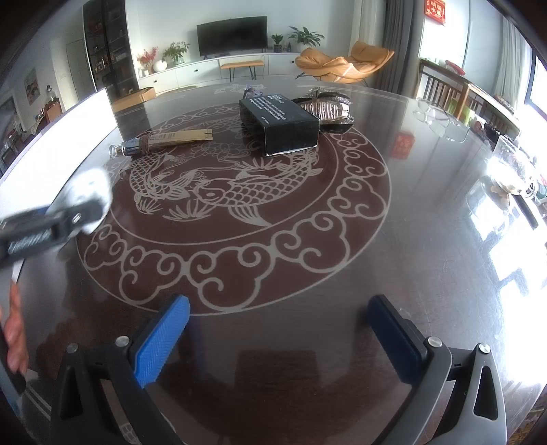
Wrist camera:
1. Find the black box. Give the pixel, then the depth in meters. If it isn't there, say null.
(279,123), 0.185 m
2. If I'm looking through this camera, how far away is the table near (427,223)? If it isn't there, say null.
~0.159 m
